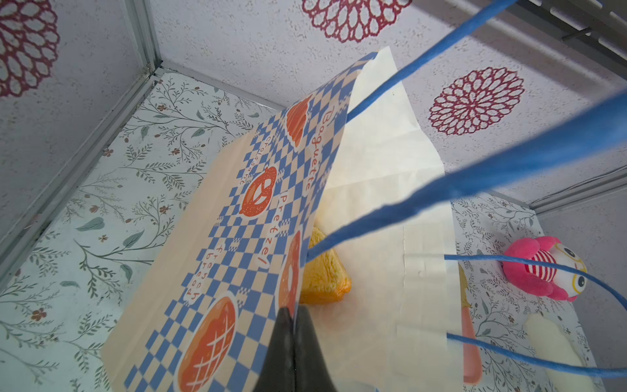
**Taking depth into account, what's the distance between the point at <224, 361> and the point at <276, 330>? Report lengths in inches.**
2.5

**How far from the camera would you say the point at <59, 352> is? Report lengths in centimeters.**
26.9

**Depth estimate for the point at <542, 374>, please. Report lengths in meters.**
0.450

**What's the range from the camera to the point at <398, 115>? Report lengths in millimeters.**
210

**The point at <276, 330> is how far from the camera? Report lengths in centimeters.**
7.5

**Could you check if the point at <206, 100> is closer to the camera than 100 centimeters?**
Yes.

